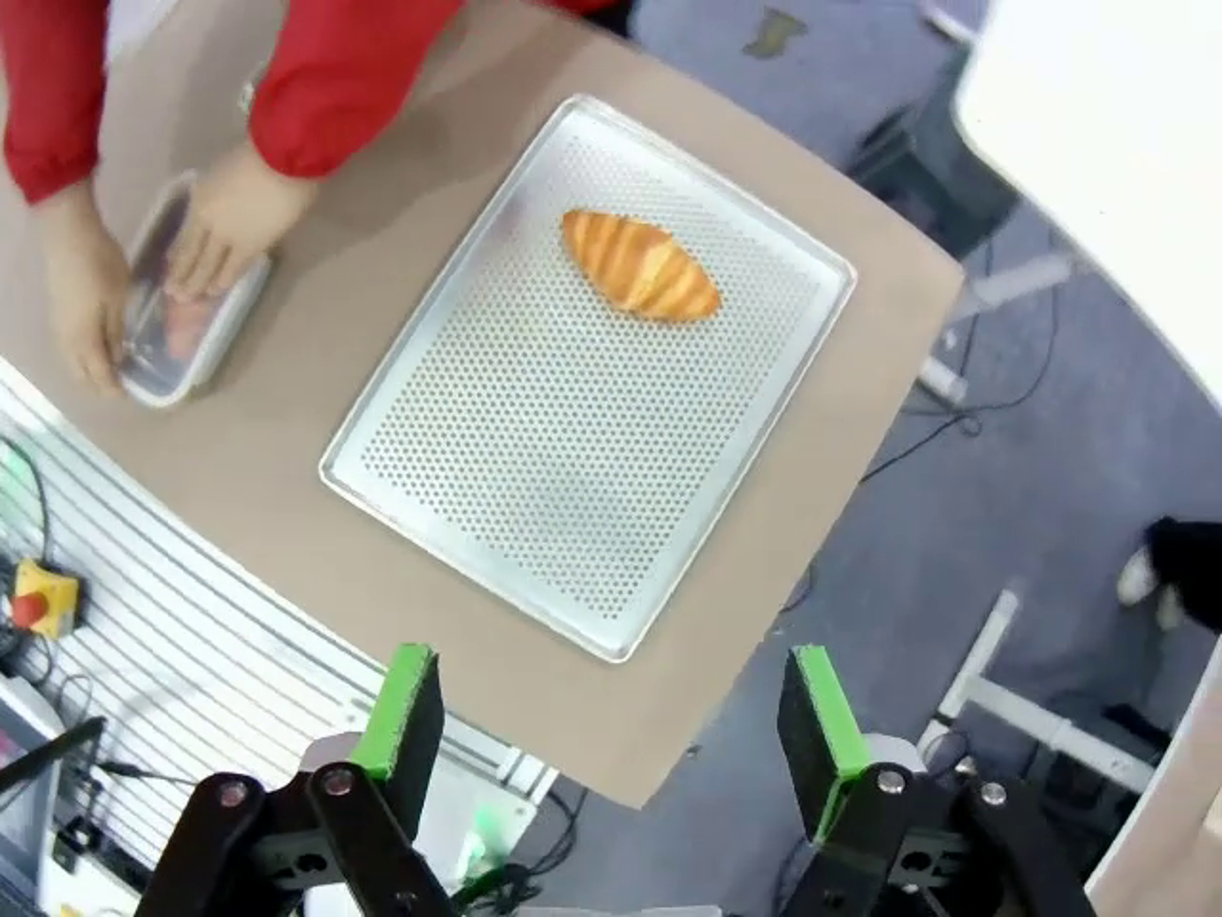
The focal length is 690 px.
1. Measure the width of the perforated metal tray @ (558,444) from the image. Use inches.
Best guess: 12.2 in.
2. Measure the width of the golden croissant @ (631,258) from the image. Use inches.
Best guess: 2.8 in.
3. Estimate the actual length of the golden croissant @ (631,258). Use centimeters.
Somewhere around 12.8 cm.
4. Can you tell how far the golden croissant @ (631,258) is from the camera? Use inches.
Maybe 20.9 in.
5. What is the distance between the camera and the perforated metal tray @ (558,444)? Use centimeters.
About 57.3 cm from the camera.
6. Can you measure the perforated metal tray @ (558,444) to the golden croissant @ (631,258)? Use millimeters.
Best guess: 163 mm.
